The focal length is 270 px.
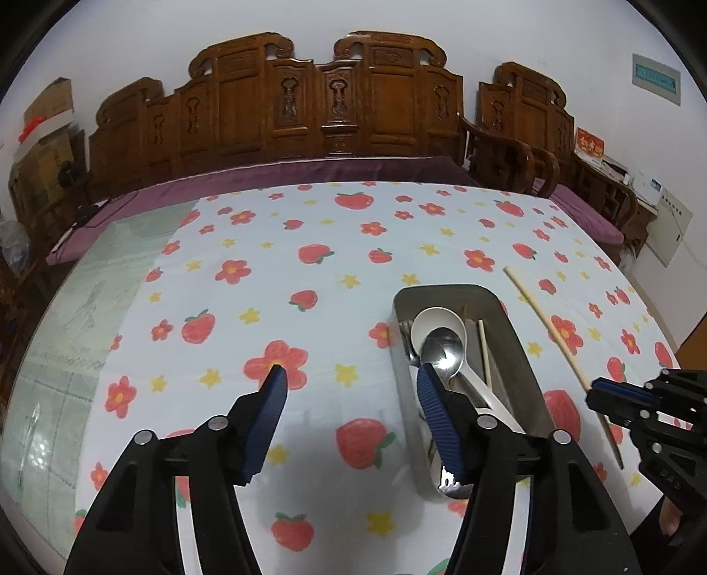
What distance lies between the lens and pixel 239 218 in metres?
0.494

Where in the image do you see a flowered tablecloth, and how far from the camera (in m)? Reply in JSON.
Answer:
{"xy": [309, 274], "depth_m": 0.375}

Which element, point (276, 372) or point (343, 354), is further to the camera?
point (343, 354)

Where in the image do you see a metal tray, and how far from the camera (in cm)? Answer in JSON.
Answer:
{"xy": [519, 350], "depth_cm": 22.9}

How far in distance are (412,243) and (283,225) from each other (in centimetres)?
23.1

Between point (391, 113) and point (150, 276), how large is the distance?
45.85 inches

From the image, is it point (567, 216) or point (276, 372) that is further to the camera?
point (567, 216)

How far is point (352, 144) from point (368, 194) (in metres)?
0.719

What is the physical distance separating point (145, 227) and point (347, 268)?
20.85 inches

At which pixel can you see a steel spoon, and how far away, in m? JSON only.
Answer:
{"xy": [442, 352], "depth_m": 0.247}

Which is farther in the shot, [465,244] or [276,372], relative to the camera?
[465,244]

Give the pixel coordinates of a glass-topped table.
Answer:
(89, 310)

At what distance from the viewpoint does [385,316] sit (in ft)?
1.065

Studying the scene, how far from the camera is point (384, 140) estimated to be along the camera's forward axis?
1.089 metres

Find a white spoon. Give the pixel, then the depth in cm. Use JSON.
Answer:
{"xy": [435, 321], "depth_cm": 26.1}

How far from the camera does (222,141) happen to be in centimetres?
101.8

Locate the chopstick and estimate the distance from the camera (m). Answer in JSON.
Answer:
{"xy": [549, 326], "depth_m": 0.312}

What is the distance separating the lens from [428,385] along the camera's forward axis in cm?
10.5

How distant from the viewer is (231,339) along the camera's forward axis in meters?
0.296

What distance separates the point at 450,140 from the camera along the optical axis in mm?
1089

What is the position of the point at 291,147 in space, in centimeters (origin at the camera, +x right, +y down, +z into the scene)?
(-27.9, -69.7, 107.5)

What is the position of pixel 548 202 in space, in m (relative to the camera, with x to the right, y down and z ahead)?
(0.602, -0.303, 0.638)

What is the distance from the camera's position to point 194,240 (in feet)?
1.461
